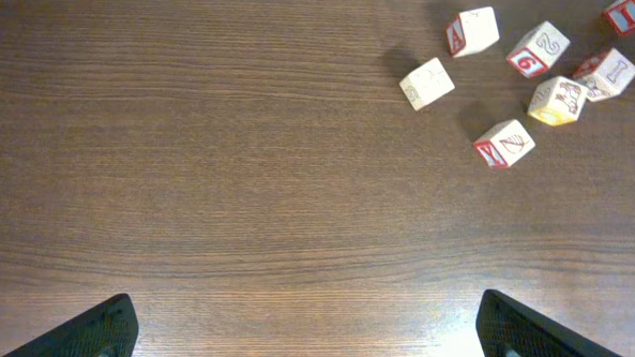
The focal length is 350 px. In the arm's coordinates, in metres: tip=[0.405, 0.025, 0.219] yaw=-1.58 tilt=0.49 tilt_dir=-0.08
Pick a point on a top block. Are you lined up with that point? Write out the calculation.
Top block: pixel (471, 30)
Going straight down, the gripper lands at: (298, 232)
Offset right in the image ≈ 0.147 m
Offset up in the image ≈ 0.179 m
Image right, in the arm's axes = (cos(yaw), sin(yaw)) = (cos(-1.58), sin(-1.58)) = (-0.009, -1.000)
Image up, in the arm's axes = (-sin(yaw), cos(yaw)) = (1.000, -0.009)
Move = offset right × image right + offset up × image up = 0.147 × (-0.009, -1.000) + 0.179 × (1.000, -0.009) = (0.178, -0.149) m
New position = tip + move = (0.405, 0.025) + (0.178, -0.149) = (0.583, -0.124) m
Distance to move = √(0.178² + (-0.149)²) = 0.232 m
Lined up (within 0.02 m)? 0.232 ≥ 0.02, so no
